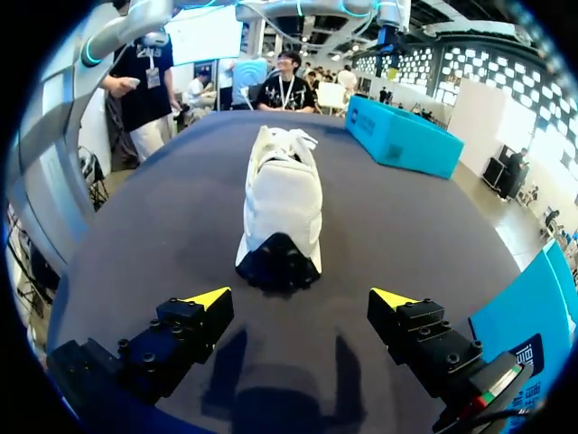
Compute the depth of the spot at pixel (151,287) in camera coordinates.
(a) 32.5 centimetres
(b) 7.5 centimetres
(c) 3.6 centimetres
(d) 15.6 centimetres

d

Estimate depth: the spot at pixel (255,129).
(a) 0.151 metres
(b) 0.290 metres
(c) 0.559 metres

c

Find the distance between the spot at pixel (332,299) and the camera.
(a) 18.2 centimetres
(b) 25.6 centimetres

a

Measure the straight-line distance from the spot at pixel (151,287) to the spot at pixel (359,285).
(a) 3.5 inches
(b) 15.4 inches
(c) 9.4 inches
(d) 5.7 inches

c

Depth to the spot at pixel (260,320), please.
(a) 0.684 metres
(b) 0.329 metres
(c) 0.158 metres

c

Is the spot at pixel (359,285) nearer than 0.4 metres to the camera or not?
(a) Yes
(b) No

a

